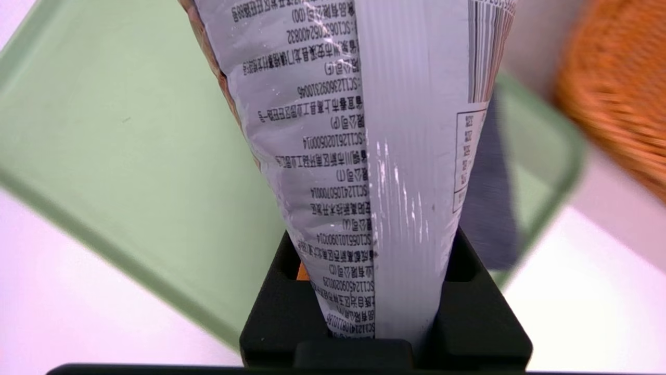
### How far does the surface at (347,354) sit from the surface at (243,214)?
0.199 metres

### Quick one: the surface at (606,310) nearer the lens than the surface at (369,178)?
no

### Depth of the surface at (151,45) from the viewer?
0.245 metres

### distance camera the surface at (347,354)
0.060 metres

